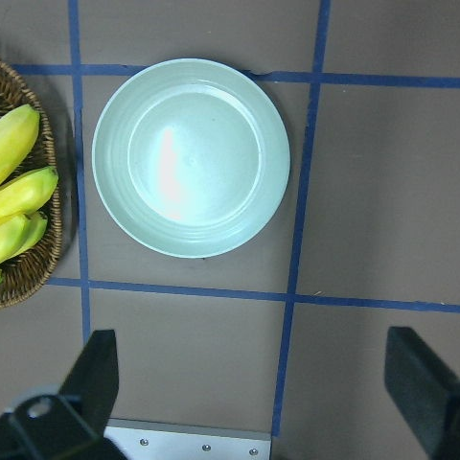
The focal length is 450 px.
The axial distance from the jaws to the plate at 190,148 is 31.5 cm.
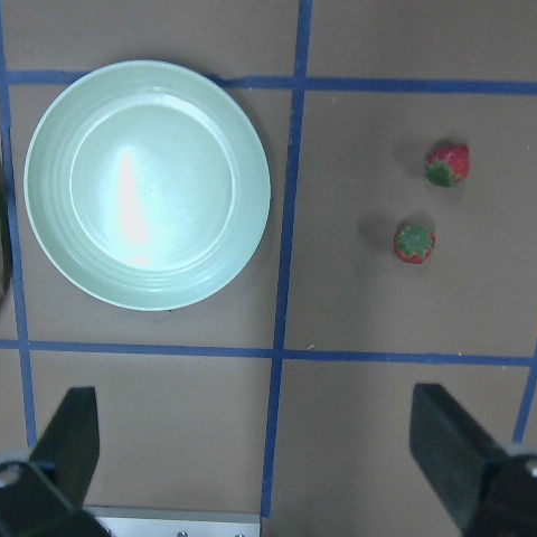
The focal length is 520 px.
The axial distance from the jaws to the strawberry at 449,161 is 26.3 cm.
